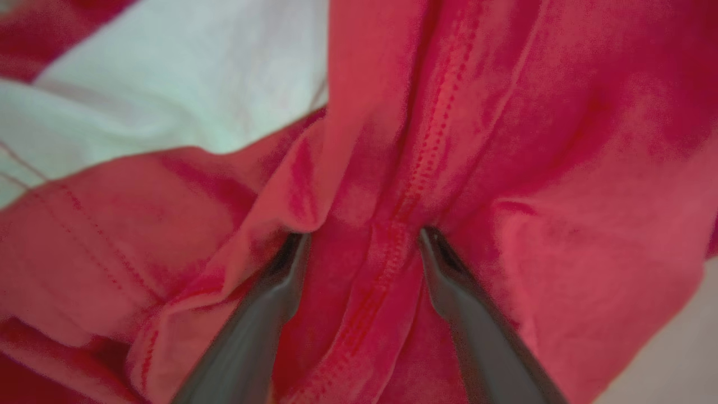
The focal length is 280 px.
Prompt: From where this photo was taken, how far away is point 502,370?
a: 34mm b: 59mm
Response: b

